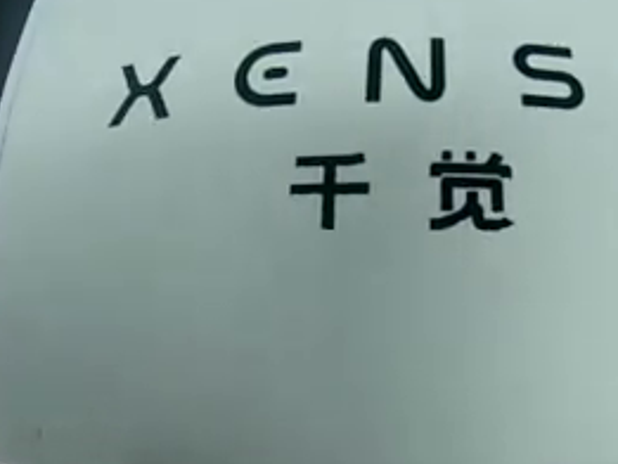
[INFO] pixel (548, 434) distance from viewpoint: 7.4 cm
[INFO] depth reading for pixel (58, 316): 9.9 cm
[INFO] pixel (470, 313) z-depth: 8.2 cm
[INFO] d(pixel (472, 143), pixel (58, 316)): 9.2 cm
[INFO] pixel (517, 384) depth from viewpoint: 7.7 cm
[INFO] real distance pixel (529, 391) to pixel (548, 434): 0.9 cm
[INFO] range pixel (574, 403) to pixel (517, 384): 1.1 cm
